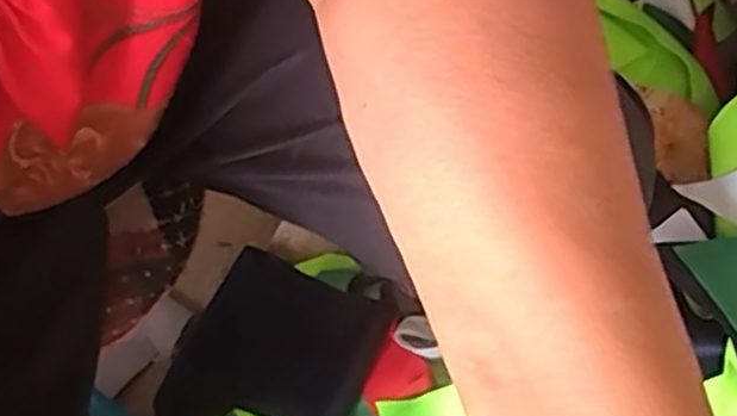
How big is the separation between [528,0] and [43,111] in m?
0.190

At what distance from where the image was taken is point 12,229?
0.399m

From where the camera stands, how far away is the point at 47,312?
40.0cm

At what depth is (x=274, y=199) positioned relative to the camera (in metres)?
0.381

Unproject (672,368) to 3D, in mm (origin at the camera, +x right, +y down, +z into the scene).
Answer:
(69, 37, 186)

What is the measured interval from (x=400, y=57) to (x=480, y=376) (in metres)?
0.092

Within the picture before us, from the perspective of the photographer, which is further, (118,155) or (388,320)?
(388,320)

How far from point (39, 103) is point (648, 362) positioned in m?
0.235

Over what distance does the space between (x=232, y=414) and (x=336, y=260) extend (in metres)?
0.154

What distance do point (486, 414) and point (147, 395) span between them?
0.620m

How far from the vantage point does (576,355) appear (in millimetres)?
191

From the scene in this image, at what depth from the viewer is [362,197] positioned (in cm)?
32.0

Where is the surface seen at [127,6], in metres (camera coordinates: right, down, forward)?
(-0.086, -0.072, 0.295)

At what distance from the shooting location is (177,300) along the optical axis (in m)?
0.788

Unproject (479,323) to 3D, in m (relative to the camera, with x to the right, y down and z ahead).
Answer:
(0.029, 0.030, 0.213)

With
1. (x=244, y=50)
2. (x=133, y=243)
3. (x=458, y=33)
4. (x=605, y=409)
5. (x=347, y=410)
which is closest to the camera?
(x=605, y=409)

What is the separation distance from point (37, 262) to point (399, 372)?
307 mm

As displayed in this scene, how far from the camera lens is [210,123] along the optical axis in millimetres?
382

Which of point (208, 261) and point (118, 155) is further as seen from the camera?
point (208, 261)

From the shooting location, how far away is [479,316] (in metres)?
0.213

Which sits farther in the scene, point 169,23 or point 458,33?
point 169,23

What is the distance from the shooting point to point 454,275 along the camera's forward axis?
220 millimetres

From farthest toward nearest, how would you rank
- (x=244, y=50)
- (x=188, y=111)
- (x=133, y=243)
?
1. (x=133, y=243)
2. (x=188, y=111)
3. (x=244, y=50)
